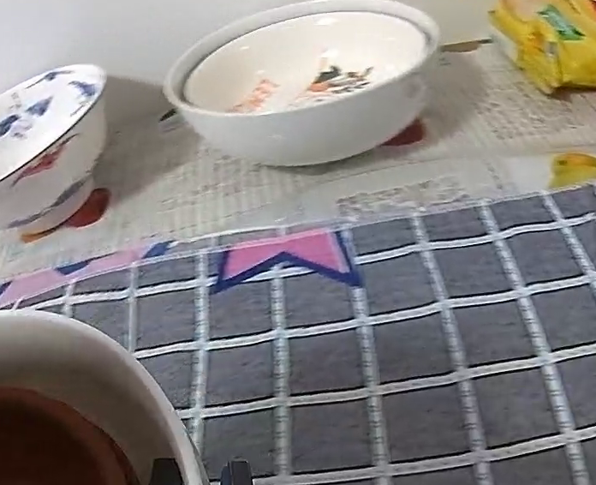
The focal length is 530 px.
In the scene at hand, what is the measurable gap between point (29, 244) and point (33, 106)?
0.472ft

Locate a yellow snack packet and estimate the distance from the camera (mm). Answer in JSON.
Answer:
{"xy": [574, 38], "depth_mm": 347}

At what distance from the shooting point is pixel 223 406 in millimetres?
241

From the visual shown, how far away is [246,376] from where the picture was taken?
251 mm

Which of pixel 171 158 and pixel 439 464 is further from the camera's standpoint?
pixel 171 158

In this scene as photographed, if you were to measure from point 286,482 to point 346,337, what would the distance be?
0.079m

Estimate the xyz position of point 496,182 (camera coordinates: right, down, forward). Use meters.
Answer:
(0.122, -0.040, 0.309)

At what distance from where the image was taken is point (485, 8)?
0.453 meters

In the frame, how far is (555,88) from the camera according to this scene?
1.261ft

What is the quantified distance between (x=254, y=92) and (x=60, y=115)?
0.178 m

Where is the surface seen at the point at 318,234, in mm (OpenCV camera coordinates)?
(12, -5, 303)

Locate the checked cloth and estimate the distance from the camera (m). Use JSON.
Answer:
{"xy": [489, 373], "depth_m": 0.226}

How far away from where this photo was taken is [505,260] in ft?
0.879

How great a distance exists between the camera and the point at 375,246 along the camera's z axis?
292mm

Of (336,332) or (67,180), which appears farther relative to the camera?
(67,180)

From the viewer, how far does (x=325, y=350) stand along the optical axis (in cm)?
25.3

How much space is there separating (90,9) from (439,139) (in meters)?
0.311

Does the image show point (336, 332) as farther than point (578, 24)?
No

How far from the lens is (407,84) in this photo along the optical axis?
301 millimetres
